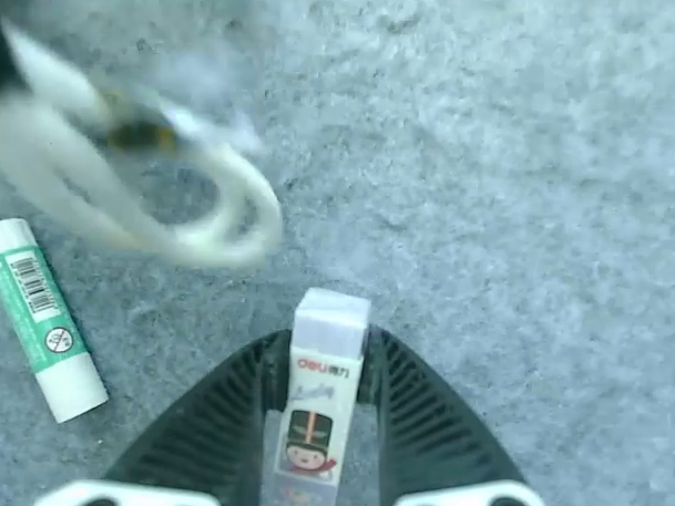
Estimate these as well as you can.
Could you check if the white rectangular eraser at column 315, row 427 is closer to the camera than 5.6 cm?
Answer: no
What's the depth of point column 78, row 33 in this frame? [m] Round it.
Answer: approx. 0.21 m
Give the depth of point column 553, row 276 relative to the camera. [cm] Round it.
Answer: approx. 18 cm
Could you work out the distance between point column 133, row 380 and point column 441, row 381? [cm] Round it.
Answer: approx. 15 cm
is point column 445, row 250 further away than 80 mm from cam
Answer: yes
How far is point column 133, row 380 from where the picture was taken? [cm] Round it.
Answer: approx. 21 cm
